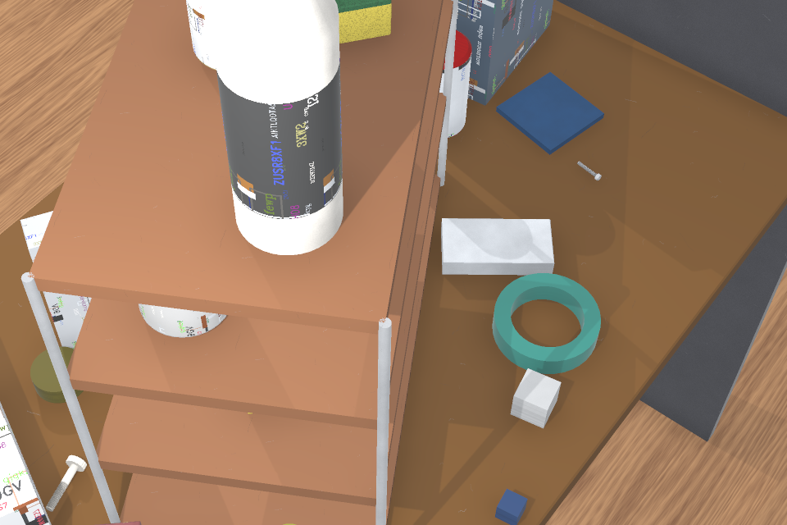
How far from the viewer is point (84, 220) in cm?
90.3

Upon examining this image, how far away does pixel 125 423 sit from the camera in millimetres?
1103

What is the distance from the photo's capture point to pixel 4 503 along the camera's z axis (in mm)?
1056

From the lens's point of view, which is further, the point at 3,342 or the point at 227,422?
the point at 3,342

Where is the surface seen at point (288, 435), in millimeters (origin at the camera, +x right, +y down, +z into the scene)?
(-90, 148, 1099)

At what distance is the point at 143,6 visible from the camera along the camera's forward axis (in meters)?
1.03

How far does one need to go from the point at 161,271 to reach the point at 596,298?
2.027 feet

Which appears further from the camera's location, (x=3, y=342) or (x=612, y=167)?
(x=612, y=167)

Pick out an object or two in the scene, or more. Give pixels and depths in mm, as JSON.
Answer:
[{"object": "bolt", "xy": [65, 481], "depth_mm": 1216}, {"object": "cube", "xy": [535, 398], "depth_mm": 1253}]

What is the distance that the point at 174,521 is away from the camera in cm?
119.1

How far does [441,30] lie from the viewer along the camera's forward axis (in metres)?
1.21

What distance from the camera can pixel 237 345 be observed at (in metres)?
1.00

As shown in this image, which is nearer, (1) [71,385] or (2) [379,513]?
(1) [71,385]

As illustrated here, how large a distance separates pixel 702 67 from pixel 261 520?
0.78 meters

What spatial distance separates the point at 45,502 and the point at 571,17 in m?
0.87

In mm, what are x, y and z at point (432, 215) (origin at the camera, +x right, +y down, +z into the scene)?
(43, -52, 1413)

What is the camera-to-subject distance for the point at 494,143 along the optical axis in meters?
1.50

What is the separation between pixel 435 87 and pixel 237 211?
343 mm
